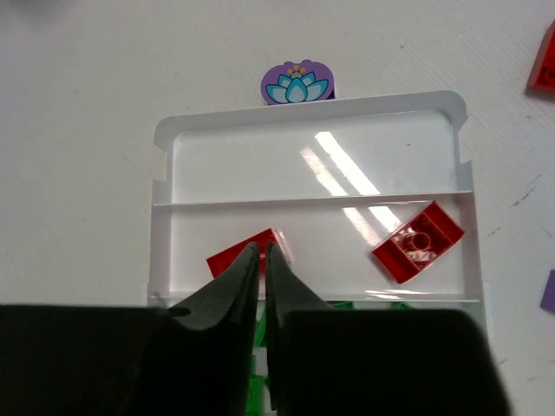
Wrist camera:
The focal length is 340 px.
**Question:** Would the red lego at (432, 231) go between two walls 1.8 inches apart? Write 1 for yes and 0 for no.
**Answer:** 1

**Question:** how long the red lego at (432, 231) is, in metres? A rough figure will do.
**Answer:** Roughly 0.06 metres.

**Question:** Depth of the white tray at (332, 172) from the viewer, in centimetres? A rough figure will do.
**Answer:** Roughly 30 centimetres.

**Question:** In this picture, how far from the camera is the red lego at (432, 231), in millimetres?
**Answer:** Roughly 244 millimetres.

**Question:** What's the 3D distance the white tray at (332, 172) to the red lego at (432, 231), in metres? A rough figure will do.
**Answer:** Roughly 0.10 metres.

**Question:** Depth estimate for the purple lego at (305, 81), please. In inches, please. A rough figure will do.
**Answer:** Roughly 11 inches.

